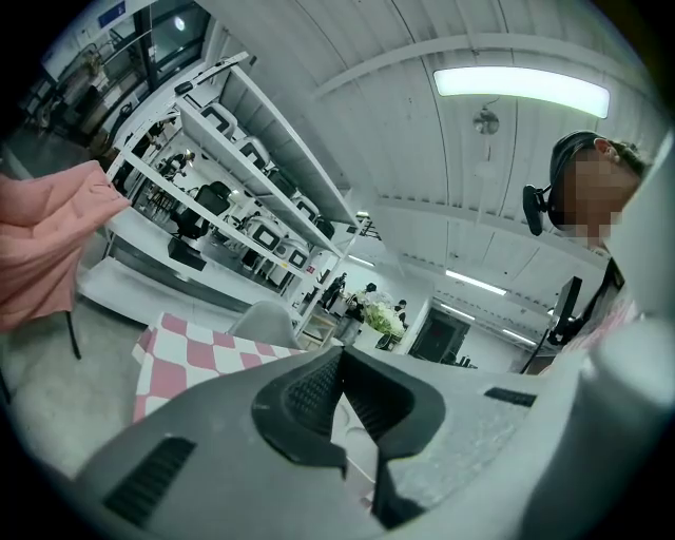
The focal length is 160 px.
**In this picture, how far from the camera is point (403, 275)?**
Around 5.07 metres.

**What's the z-distance of point (265, 166) from the camera?**
1.16 metres or so.

**For the log: distance between point (429, 227) and point (425, 160)?**
1.42 metres

**What's the range from the camera to point (235, 167)?**
Close to 1.06 metres.

**i need the depth for point (251, 261)**
Roughly 4.38 metres.

**How far away from the viewer does point (262, 351) sit?**
It's 0.44 metres away.

